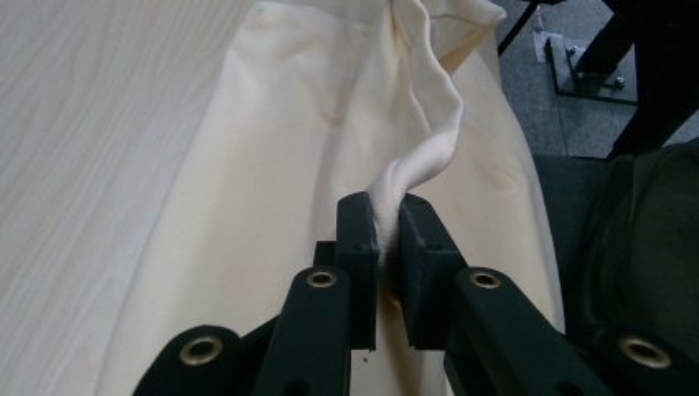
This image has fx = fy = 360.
Does the point at (586, 141) appear deeper in the image than the point at (492, 261)?
1. No
2. Yes

2

Would you say the point at (98, 104) sits under 20 cm away from the camera?
1. Yes
2. No

2

The shirt at (272, 165) farther than the point at (347, 263) by?
1. 69.8 cm
2. 28.2 cm
3. 18.0 cm
4. 44.4 cm

3

How far off is the point at (211, 73) from whoever took this picture?
1. 83.6 cm
2. 139.8 cm
3. 50.0 cm
4. 29.9 cm

4

How far does the point at (419, 287) lie from the point of view of this shot?
1. 7.9 cm
2. 4.6 cm

1

Camera distance of the point at (493, 174)?
1. 48.1 cm
2. 7.8 cm
3. 26.2 cm
4. 14.3 cm

3

Give the 3D distance separating the shirt at (272, 165) and the point at (492, 261).
1. 9.5 cm
2. 28.2 cm
3. 16.3 cm
4. 48.6 cm

3

